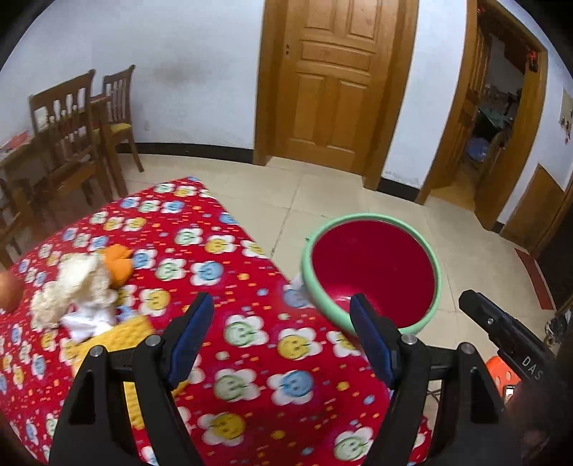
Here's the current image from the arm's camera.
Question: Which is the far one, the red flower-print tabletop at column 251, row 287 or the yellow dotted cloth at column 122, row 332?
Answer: the red flower-print tabletop

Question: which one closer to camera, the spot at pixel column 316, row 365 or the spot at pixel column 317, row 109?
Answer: the spot at pixel column 316, row 365

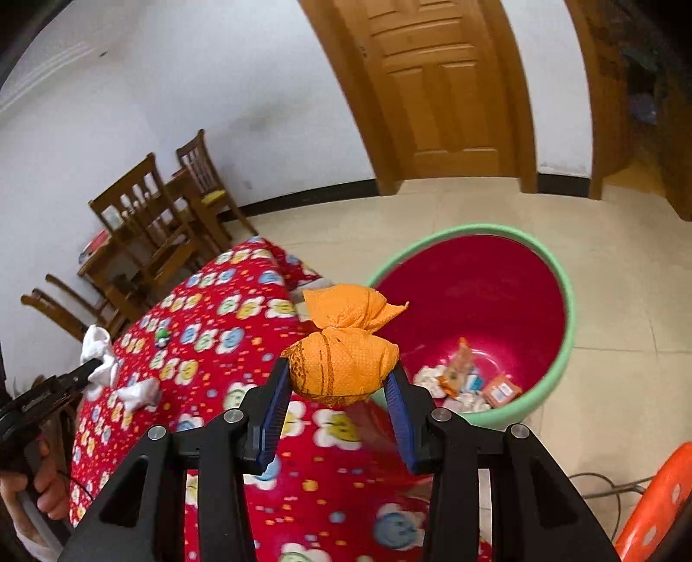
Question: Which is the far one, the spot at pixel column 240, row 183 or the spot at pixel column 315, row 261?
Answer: the spot at pixel column 240, row 183

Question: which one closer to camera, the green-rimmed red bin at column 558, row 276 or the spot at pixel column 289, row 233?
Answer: the green-rimmed red bin at column 558, row 276

